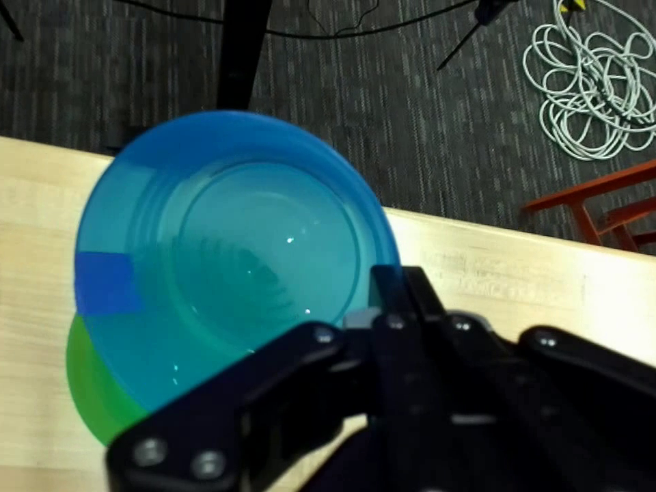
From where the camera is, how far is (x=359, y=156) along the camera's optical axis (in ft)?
4.62

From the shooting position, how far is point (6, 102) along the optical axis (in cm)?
118.6

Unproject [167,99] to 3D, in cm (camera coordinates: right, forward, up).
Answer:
(-41.7, 129.1, 38.2)

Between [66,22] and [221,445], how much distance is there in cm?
148.3

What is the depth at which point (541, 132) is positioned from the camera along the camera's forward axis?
158.8 cm

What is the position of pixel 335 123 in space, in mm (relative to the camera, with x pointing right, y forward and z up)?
(21, 1414, 346)

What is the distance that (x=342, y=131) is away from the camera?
1.41 meters

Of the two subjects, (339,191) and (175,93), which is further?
(175,93)

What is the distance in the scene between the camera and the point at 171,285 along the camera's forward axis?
0.629 feet

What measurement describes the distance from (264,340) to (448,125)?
1.42 metres

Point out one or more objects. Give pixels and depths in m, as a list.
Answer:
- blue bowl (269, 235): 0.197 m

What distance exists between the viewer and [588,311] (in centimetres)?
37.5

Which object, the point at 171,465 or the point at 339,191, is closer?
the point at 171,465

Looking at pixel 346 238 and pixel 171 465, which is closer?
pixel 171 465

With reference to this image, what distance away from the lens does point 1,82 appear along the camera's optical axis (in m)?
1.20

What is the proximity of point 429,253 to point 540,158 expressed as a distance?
1372mm

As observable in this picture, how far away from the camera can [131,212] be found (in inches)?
7.22

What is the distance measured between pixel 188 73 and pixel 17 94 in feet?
1.37
